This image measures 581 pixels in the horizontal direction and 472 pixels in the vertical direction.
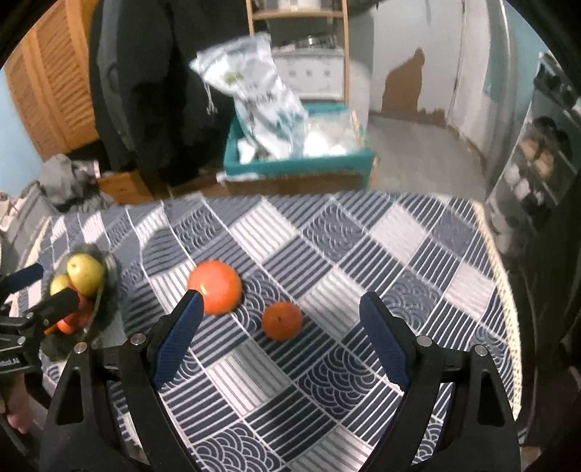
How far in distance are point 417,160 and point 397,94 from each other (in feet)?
1.955

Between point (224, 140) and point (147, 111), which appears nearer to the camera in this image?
point (147, 111)

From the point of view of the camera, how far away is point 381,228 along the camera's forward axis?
313 mm

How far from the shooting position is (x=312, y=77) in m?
0.560

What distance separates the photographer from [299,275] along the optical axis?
0.973ft

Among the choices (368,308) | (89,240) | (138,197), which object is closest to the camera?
(368,308)

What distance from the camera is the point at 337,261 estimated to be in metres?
0.301

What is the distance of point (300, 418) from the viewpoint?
18.2 centimetres

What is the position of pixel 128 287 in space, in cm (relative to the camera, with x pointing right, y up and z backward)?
(-22.8, -7.9, -27.4)

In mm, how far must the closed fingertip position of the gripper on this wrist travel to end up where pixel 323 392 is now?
164

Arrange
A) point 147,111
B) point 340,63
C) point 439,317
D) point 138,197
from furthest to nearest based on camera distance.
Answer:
point 138,197
point 340,63
point 147,111
point 439,317

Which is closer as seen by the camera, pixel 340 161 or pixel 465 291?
pixel 465 291

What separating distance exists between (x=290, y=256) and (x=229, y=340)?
0.460 ft

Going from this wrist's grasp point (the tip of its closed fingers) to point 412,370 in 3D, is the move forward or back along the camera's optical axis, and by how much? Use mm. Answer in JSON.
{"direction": "back", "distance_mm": 72}

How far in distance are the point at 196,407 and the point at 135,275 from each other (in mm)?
205

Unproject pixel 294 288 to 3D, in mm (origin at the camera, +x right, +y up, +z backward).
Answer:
(18, -70, -287)

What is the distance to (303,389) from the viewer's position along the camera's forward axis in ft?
0.681

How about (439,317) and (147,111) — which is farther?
(147,111)

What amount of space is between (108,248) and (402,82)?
174.7cm

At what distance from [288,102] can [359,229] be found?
43.1cm

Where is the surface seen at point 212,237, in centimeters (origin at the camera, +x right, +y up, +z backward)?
(-10.5, -0.5, -33.4)

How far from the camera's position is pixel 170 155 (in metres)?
0.589

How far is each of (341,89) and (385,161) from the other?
22.47 inches

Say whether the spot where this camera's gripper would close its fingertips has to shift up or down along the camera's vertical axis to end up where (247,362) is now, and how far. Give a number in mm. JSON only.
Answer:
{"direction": "down", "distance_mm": 115}

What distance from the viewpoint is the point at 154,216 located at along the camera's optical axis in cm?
35.7

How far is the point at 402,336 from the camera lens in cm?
7.2

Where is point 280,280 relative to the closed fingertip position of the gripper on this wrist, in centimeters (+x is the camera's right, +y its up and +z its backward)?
(-0.1, -2.4, -16.7)
